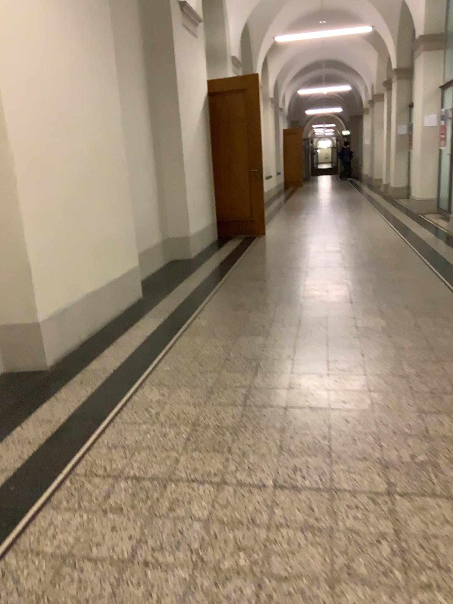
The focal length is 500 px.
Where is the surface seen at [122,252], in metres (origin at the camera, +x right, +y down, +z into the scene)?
(-0.86, -0.36, 4.21)

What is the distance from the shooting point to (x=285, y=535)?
158 centimetres

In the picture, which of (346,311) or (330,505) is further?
(346,311)

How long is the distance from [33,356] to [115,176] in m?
1.69

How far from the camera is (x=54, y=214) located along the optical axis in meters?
3.10

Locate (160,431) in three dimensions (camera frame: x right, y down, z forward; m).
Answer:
(-0.29, 0.62, 2.26)

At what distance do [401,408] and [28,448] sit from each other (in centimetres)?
169

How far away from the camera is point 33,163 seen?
2863 millimetres

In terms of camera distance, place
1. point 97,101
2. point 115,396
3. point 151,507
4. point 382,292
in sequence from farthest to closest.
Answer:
point 382,292, point 97,101, point 115,396, point 151,507

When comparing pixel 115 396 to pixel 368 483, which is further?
pixel 115 396

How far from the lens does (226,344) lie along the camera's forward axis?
3318 mm

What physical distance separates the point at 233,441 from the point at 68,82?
8.31 feet

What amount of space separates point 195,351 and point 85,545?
172cm

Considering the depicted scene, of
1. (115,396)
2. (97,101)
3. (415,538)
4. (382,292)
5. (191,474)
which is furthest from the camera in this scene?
(382,292)

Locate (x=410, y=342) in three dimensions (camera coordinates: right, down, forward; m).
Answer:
(1.16, 0.29, 3.12)

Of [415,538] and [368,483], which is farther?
[368,483]

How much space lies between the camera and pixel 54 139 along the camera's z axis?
121 inches

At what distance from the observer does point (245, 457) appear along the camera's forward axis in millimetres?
2012

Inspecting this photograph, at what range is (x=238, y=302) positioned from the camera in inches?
166

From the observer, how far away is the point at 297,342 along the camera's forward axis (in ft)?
10.7

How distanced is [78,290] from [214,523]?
7.13 feet

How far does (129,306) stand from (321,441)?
2.58 metres

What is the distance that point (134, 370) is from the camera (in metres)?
2.99
